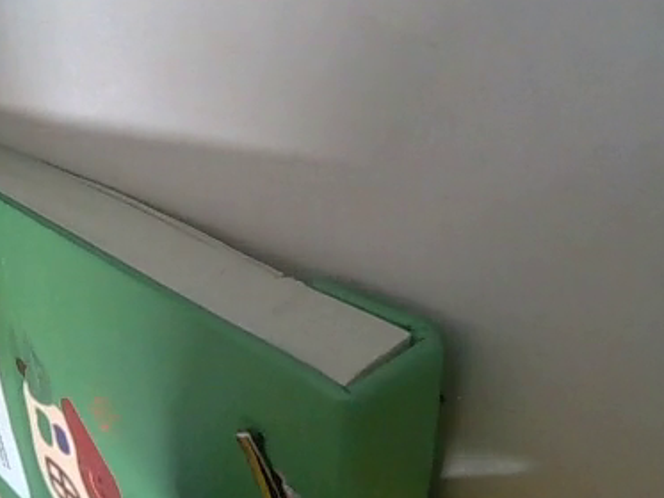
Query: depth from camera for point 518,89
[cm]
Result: ~6.5 centimetres.
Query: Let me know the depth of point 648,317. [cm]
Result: ~6.4 centimetres.
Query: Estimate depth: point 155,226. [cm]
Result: ~10.1 centimetres.
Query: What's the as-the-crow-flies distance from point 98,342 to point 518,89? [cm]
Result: ~6.6 centimetres.
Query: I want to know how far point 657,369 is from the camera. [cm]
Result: ~6.5 centimetres.
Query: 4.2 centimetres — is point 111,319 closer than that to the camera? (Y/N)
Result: N.
